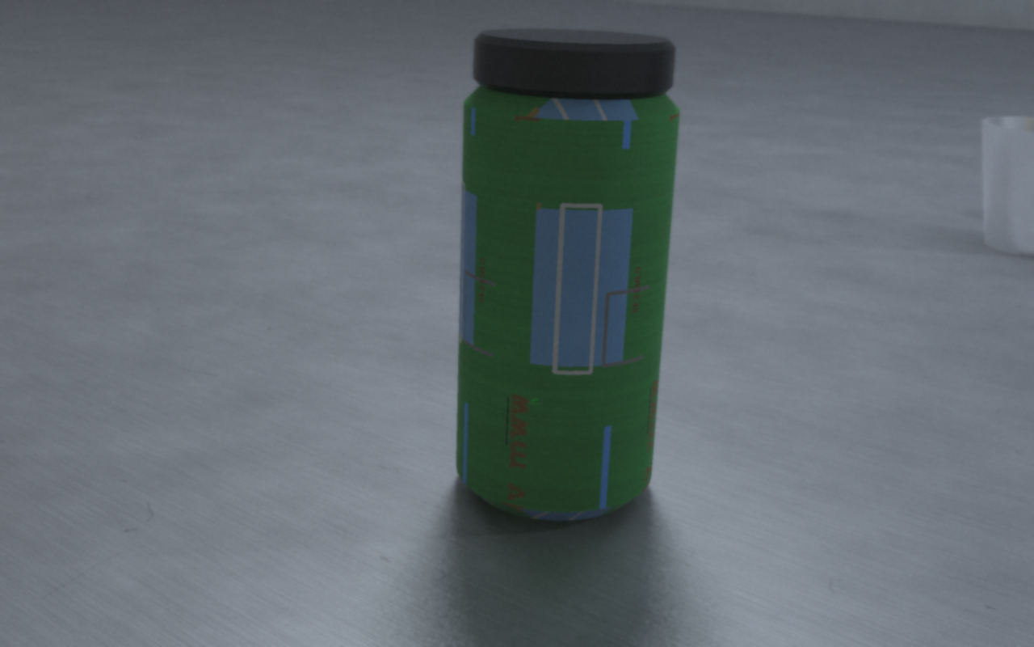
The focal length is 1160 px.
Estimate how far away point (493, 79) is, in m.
0.324
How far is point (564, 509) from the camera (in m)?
0.350
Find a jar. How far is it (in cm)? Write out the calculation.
Location: (564, 267)
Edges: (460, 268), (666, 281)
Size in the image = sqrt((666 - 460)**2 + (281 - 268)**2) = 206 px
Actual size ~ 6.2 cm
Depth = focal length * actual size / size in the image = 1160 * 6.2 / 206 = 34.9 cm
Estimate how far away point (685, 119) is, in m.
1.237
